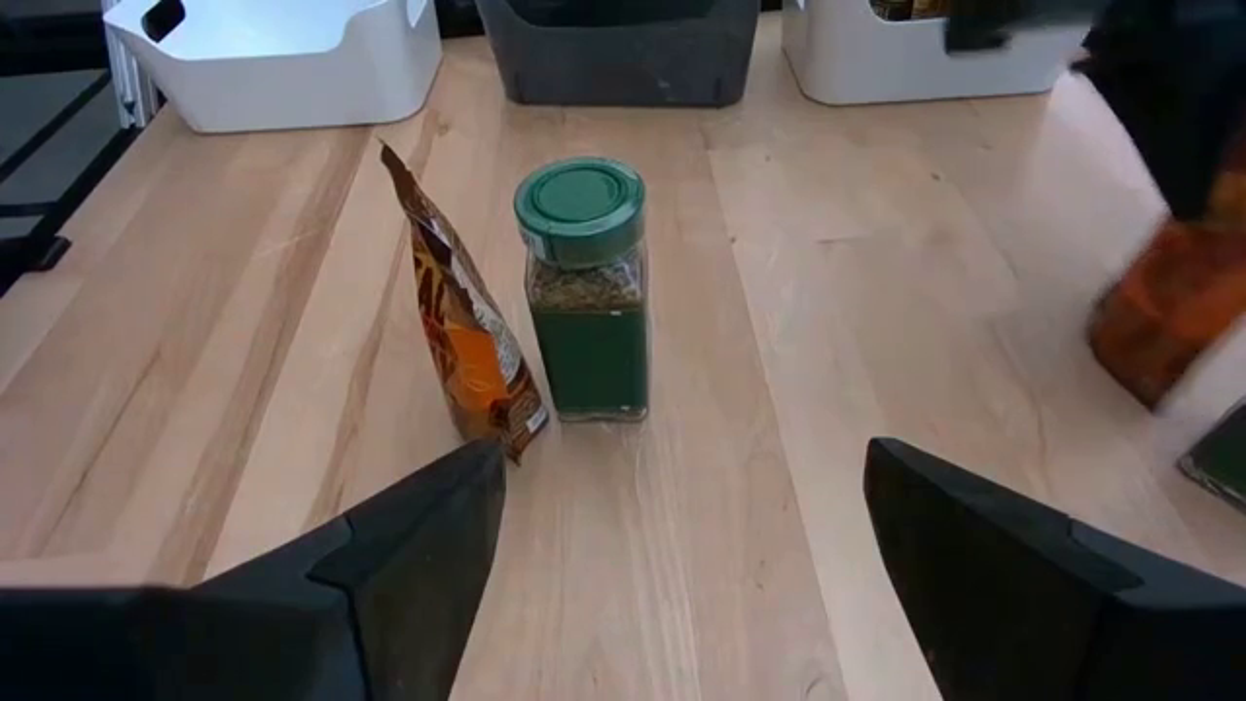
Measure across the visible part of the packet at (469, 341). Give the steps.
Actual span ≈ 13.0 cm
Edge pixels: (390, 148), (518, 459)
Apparent span = √((518 - 390)² + (459 - 148)²) = 336 px
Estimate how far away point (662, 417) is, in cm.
28.1
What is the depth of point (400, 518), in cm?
7.4
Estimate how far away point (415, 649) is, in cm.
7.3
